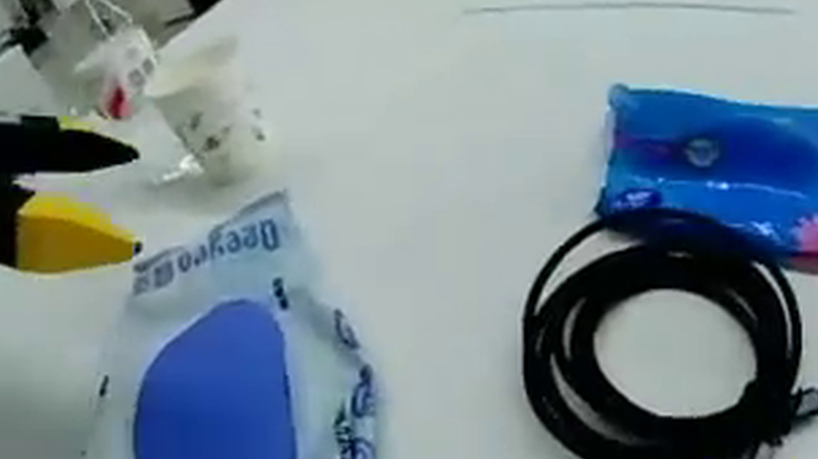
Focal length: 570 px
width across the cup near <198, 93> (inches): 2
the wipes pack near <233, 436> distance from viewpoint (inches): 8
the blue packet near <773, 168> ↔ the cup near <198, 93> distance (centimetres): 31
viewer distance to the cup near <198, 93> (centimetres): 32
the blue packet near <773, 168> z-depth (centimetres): 19
